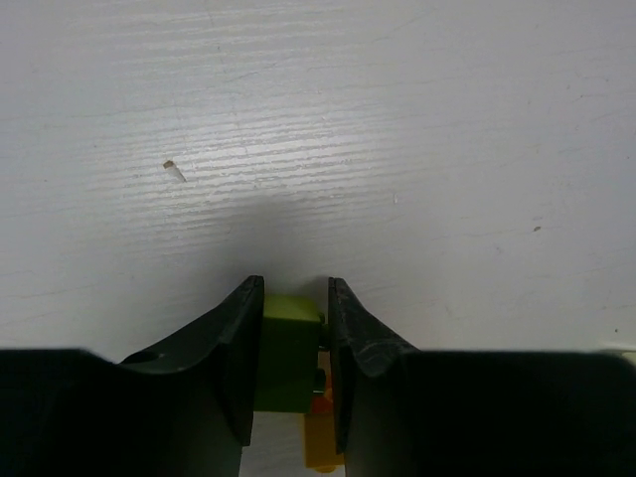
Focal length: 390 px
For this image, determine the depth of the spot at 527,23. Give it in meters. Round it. Roughly 0.16 m.
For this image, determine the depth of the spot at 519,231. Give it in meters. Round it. Roughly 0.16 m.
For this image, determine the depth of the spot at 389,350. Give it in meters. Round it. Roughly 0.08 m.
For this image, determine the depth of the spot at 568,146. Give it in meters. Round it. Roughly 0.16 m.
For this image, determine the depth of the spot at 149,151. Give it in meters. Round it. Roughly 0.14 m.
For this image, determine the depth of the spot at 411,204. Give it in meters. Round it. Roughly 0.16 m.
